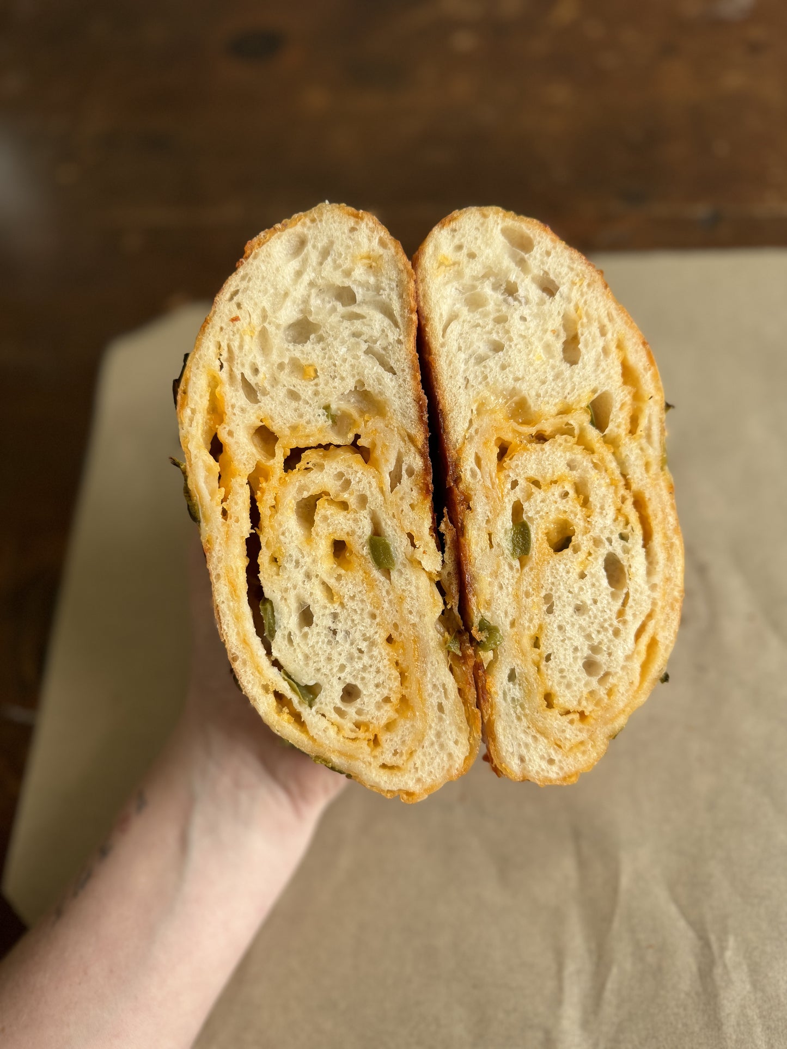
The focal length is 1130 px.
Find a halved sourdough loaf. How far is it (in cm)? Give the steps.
Location: (329, 505)
Opposite edges: (282, 225), (374, 787)
Span in the image = √((374 - 282)² + (787 - 225)²) = 569 px
True span ≈ 15.5 cm
Depth = focal length · true span / span in the image = 1130 · 15.5 / 569 = 30.8 cm
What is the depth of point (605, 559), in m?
0.312
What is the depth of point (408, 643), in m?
0.308
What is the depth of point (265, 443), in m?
0.312
